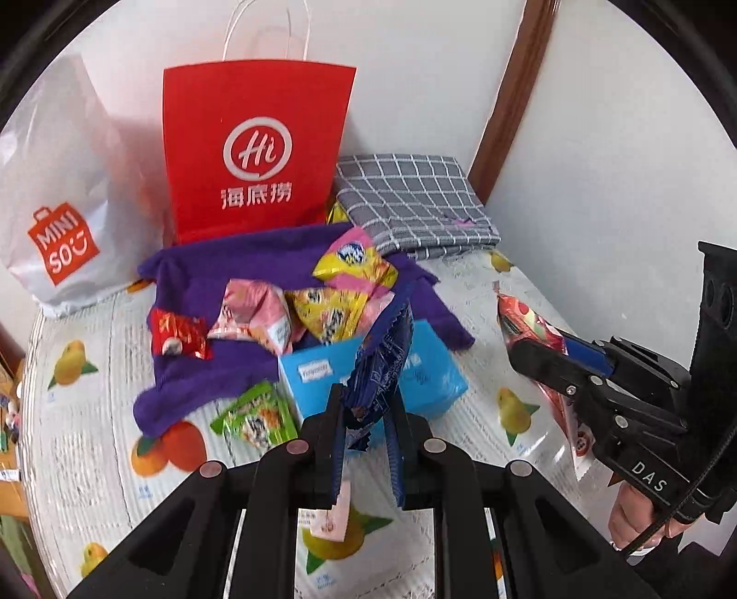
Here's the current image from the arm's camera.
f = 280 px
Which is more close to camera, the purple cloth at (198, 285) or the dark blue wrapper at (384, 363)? dark blue wrapper
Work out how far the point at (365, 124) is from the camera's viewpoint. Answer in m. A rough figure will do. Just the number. 0.44
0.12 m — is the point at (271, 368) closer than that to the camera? no
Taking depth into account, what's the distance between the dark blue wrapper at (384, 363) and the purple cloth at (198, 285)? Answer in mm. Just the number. 314
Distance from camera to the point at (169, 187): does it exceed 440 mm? no
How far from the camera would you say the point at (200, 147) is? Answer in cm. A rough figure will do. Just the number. 24
